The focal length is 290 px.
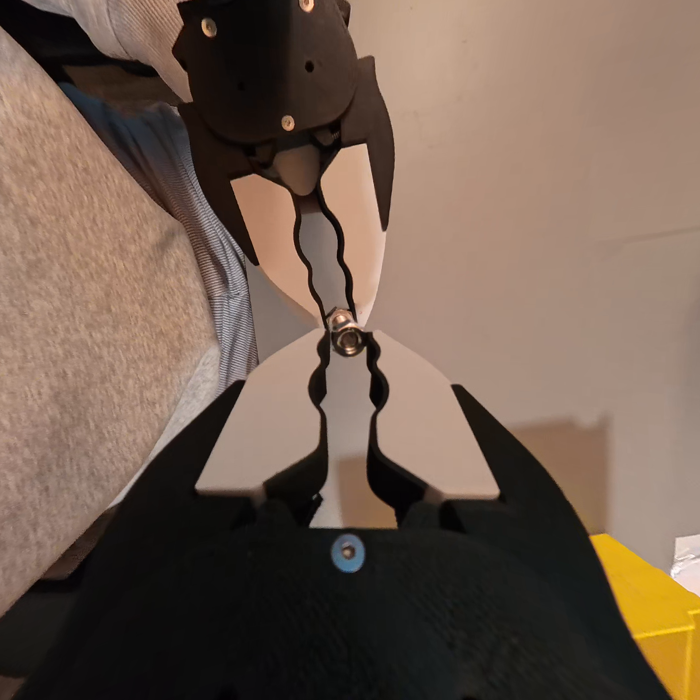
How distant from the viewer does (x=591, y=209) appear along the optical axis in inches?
10.67

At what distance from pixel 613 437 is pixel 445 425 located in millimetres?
352

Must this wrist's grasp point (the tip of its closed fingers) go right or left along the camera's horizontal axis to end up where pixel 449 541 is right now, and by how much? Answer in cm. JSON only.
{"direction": "right", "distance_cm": 1.8}

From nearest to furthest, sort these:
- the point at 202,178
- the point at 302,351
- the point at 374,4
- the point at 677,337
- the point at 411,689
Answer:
the point at 411,689
the point at 302,351
the point at 202,178
the point at 374,4
the point at 677,337

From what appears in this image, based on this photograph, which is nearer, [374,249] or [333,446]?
[374,249]

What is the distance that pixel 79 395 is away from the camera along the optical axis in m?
0.204

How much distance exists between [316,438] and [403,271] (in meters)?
0.227

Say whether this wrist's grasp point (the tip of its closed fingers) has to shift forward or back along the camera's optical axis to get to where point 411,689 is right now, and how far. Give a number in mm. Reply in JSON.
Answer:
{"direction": "back", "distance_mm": 108}

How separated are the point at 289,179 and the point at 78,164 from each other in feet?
0.583

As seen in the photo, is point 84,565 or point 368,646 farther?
point 84,565

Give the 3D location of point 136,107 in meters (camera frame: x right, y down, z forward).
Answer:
(-0.235, -0.266, 0.322)

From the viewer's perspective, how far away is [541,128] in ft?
0.843

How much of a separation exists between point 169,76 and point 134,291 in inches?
5.93

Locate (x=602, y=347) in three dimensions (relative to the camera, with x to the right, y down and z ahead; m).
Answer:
(0.253, -0.002, 0.295)

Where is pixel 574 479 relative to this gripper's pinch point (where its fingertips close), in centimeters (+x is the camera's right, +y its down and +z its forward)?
(24.5, 14.8, 17.5)

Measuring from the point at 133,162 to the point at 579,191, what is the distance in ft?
1.401

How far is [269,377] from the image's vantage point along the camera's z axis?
0.317ft

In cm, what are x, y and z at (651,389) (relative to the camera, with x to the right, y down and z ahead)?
(31.4, 4.2, 30.6)

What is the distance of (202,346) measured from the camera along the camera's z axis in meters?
0.258

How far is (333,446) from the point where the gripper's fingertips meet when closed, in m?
0.188

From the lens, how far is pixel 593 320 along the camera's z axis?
0.290 m

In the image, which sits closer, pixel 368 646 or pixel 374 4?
pixel 368 646

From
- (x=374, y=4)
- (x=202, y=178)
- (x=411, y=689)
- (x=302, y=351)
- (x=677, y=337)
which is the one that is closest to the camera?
(x=411, y=689)

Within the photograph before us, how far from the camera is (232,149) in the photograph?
134mm

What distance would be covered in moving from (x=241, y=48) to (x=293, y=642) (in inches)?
7.30

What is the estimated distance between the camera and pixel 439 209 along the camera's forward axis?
0.869ft

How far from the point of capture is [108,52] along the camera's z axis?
19.2 cm
